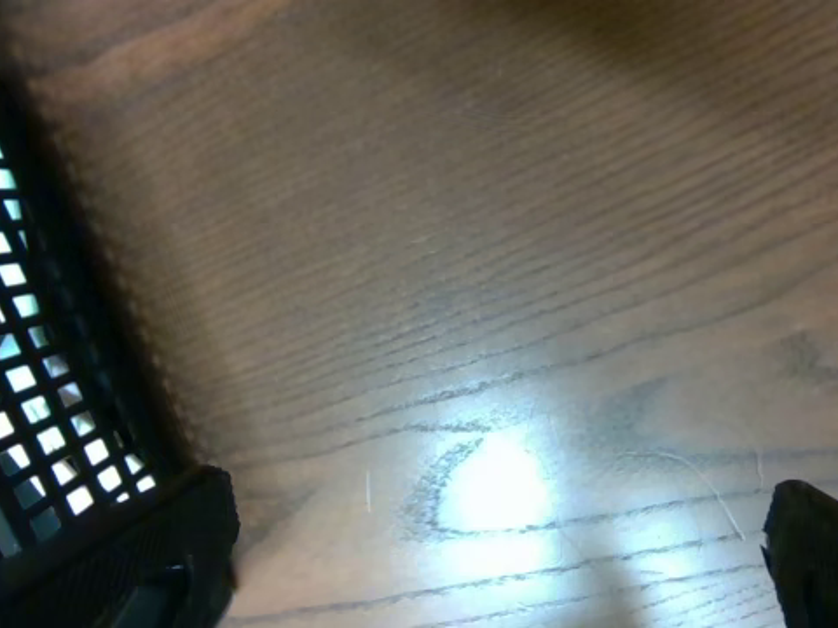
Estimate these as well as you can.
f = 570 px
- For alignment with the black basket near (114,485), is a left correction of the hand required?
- yes
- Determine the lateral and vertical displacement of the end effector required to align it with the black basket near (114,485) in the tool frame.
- left by 152mm, then down by 84mm
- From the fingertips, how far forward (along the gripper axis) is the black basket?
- approximately 101mm
